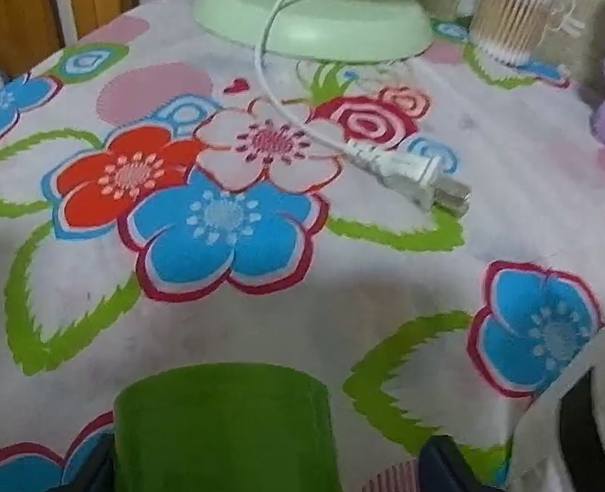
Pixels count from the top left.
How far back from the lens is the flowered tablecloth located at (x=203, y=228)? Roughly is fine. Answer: ~173 millimeters.
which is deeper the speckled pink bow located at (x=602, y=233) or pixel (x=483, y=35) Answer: Can't see any speckled pink bow.
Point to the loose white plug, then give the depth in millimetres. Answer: (x=423, y=175), 179 millimeters
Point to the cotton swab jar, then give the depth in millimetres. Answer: (x=513, y=9), 289 millimeters
